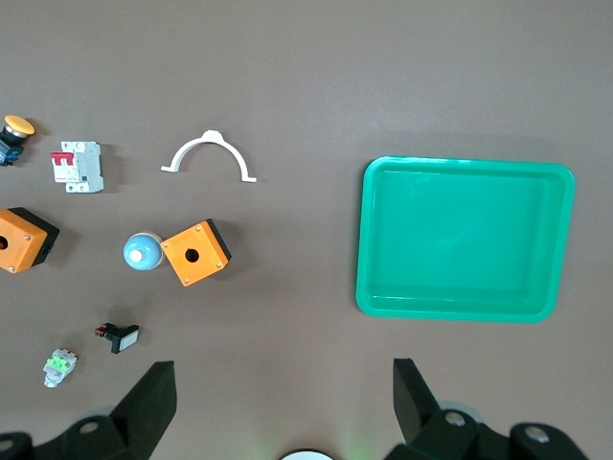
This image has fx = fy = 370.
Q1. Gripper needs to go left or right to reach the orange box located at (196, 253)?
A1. left

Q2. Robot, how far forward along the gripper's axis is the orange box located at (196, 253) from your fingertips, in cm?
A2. 41.4 cm

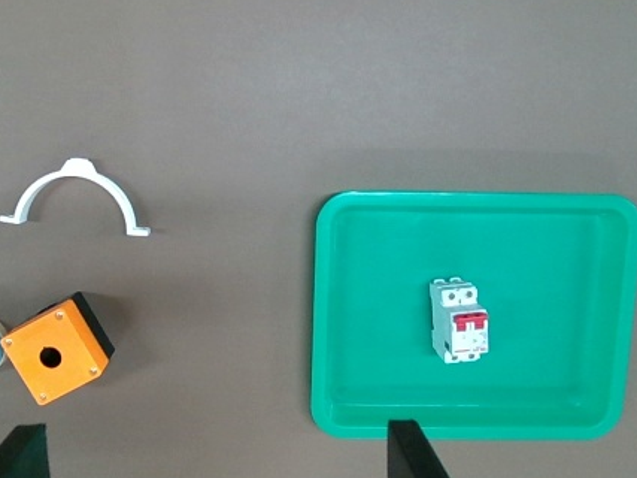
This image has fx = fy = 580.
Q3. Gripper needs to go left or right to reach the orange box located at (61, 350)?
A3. left

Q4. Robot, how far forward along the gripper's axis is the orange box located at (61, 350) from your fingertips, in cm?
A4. 38.5 cm

